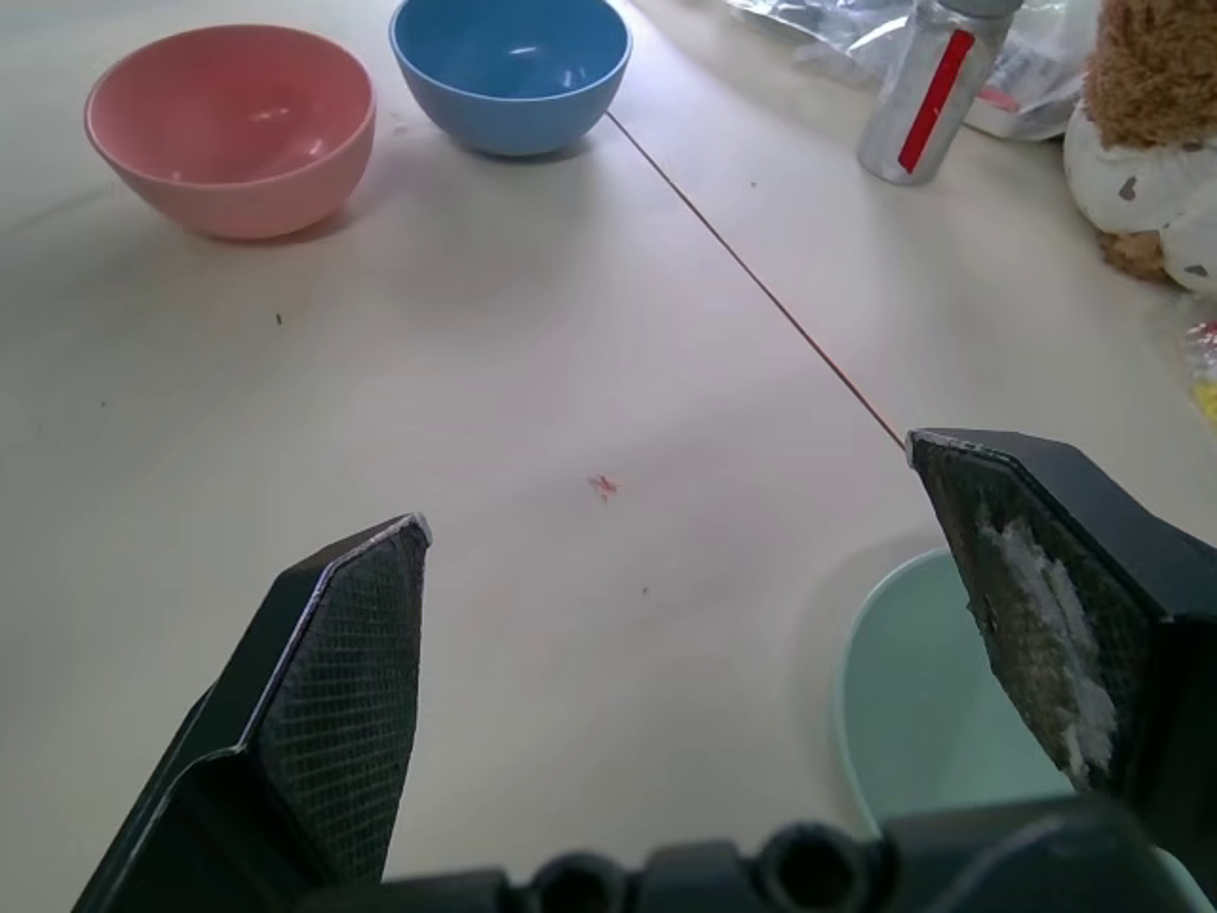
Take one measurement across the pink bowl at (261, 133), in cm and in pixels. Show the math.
Physical size ≈ 12.7 cm
Edge pixels: (86, 133), (373, 133)
Size in the image = 373 − 86 = 287 px
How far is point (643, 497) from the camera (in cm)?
30.8
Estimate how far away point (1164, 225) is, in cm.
38.2
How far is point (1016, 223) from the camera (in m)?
0.446
